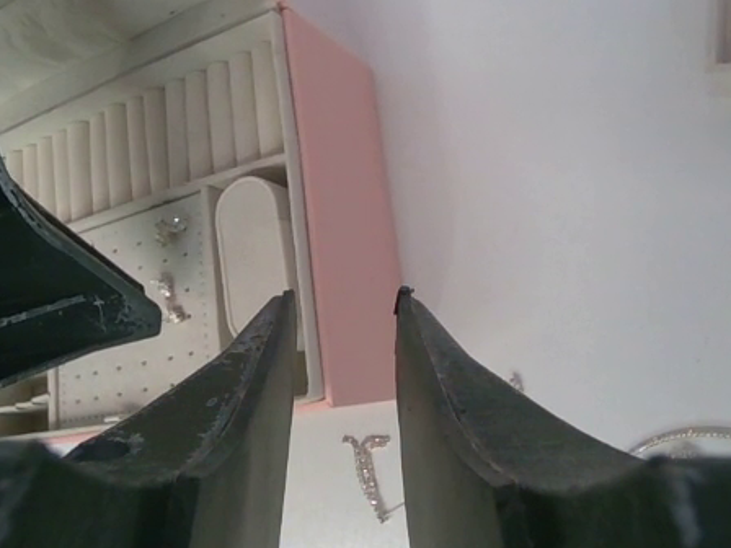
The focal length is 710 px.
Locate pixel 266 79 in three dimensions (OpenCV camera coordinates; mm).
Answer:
(-44, -86, 305)

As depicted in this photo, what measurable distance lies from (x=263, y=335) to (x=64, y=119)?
0.306 m

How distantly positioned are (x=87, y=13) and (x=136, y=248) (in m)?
0.113

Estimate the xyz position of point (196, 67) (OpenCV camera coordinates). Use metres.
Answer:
(-0.080, -0.098, 0.327)

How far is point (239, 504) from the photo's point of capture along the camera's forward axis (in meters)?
0.074

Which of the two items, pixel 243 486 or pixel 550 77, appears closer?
pixel 243 486

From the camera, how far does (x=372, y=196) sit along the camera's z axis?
33.5 cm

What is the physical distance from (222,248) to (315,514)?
14.9 centimetres

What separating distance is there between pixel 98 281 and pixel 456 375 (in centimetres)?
19.0

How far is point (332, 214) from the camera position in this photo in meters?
0.296

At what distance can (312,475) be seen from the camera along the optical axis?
36.0 centimetres

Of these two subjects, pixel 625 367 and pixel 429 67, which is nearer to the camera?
pixel 625 367

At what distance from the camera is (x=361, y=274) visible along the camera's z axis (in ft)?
1.008

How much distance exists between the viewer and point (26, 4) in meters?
0.313

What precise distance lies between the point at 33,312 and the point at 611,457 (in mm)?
217

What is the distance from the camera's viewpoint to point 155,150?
341 mm

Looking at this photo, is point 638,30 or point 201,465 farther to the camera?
point 638,30

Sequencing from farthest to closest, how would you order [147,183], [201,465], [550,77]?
1. [147,183]
2. [550,77]
3. [201,465]

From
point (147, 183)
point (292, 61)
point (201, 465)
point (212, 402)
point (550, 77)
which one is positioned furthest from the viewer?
point (147, 183)

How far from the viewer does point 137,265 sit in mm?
331

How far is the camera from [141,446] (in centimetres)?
7.4

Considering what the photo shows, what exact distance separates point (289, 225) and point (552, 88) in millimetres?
138

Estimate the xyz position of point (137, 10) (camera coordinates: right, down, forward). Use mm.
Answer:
(-107, -124, 320)
